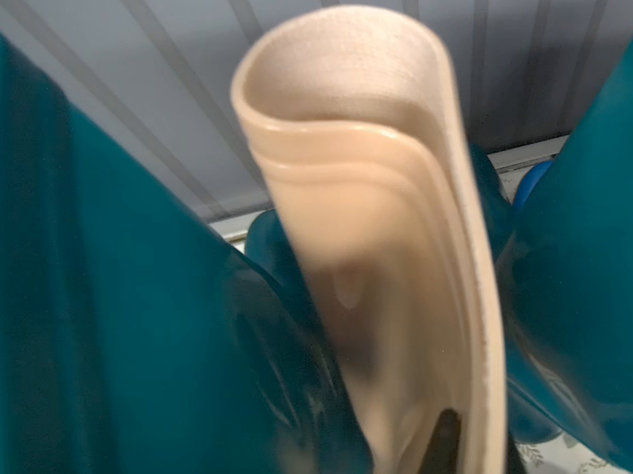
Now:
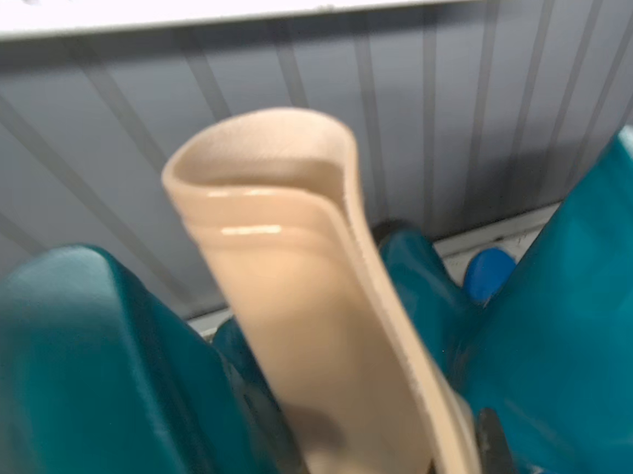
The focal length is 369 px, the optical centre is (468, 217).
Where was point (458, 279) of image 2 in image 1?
[510, 197]
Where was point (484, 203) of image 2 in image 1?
[542, 108]
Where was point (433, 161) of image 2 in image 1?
[484, 39]
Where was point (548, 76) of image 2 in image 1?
out of view
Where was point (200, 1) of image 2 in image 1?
out of view
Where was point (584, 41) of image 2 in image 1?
out of view
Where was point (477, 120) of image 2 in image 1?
out of view
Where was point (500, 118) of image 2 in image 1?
out of view
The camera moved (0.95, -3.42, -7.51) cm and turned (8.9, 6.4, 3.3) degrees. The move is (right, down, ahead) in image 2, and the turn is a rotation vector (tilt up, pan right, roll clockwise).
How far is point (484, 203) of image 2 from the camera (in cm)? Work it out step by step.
In image 1: (542, 108)
Lens distortion: small, but non-square pixels can throw off triangulation
Depth by eye ≈ 51.0 cm
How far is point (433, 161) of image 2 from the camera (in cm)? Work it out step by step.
In image 1: (484, 39)
Lens distortion: small, but non-square pixels can throw off triangulation
Depth by eye ≈ 41.3 cm
